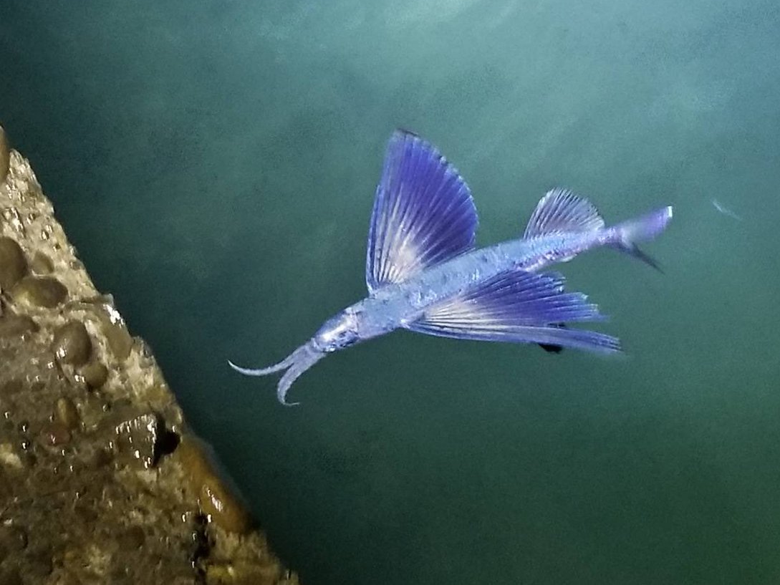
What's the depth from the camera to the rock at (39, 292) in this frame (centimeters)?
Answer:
approximately 35.5 centimeters
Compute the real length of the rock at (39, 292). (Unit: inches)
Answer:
approximately 0.7 inches
